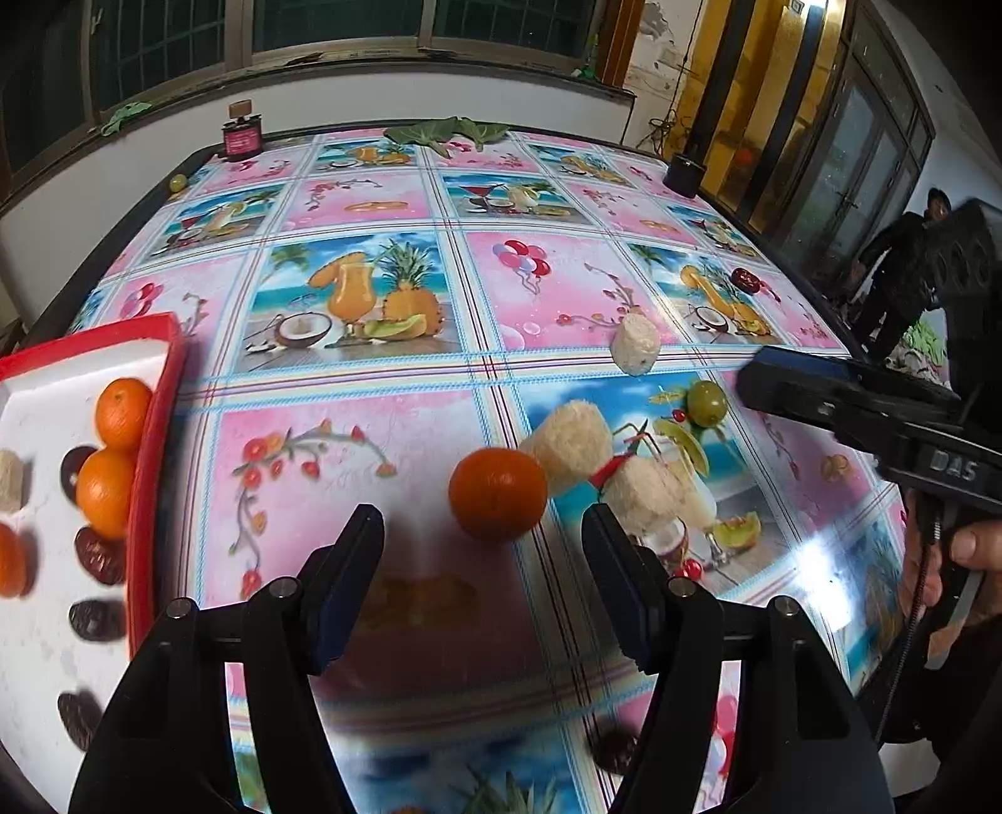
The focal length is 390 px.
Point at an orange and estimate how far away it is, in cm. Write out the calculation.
Pixel: (495, 487)
Edges: (448, 494), (547, 494)
Apparent size = 547 - 448 = 99 px
Actual size ~ 3.3 cm
Distance = focal length * actual size / apparent size = 390 * 3.3 / 99 = 13.0 cm
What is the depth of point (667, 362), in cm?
21.9
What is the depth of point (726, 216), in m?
0.465
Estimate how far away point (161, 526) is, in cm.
11.7
